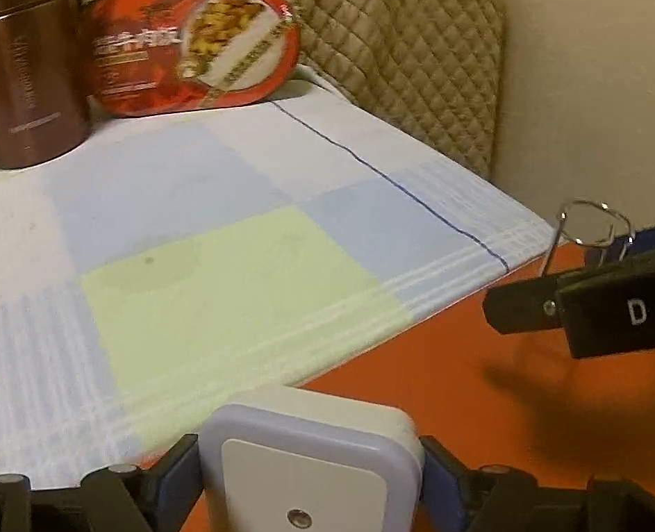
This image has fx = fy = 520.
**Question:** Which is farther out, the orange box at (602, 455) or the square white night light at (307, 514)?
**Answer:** The orange box.

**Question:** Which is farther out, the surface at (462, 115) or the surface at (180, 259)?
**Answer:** The surface at (462, 115).

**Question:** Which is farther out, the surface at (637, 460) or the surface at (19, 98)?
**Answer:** The surface at (19, 98).

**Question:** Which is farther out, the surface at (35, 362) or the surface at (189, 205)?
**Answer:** The surface at (189, 205).

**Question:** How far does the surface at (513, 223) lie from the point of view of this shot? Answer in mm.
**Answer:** 337mm.

